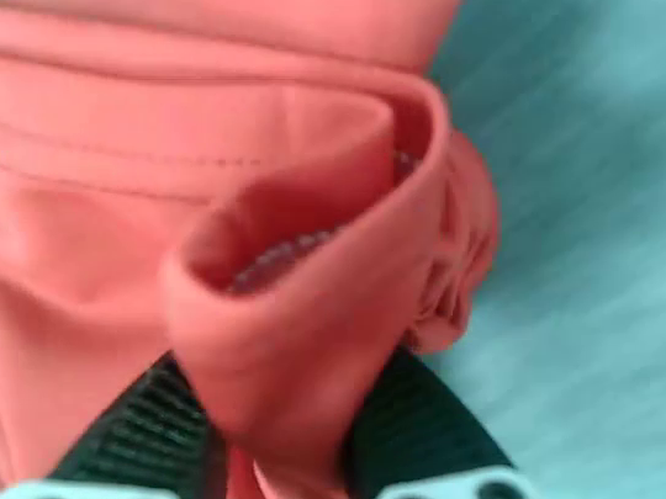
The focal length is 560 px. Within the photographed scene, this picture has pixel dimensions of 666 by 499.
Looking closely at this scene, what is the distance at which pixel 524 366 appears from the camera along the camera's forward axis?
126 mm

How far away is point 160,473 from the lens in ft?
0.274

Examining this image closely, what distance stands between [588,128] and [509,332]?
0.150 feet

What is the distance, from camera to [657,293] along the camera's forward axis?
11.2cm

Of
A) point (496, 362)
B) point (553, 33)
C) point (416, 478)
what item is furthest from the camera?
point (496, 362)

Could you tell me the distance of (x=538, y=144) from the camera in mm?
110

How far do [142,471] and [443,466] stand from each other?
0.045m

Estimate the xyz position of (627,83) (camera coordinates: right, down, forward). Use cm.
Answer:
(5.3, -3.0, 10.2)

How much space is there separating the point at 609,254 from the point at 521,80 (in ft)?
0.127

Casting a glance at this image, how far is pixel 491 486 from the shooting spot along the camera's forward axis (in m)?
0.080

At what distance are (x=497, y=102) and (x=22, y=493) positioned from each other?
10.2 cm

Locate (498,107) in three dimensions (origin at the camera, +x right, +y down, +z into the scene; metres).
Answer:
(0.032, -0.028, 0.110)

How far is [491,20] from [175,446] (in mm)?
94

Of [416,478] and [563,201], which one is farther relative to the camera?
[563,201]

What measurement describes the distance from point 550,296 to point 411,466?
0.174ft

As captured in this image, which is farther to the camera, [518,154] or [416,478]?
[518,154]

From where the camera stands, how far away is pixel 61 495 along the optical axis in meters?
0.075

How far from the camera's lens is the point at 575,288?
11.7 centimetres

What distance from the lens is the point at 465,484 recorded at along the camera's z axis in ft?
0.260

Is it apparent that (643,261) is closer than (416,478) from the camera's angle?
No

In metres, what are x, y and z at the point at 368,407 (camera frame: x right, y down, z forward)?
(0.006, 0.028, 0.101)

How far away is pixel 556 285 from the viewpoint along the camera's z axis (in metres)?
0.118

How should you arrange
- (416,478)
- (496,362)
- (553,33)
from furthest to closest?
(496,362)
(553,33)
(416,478)
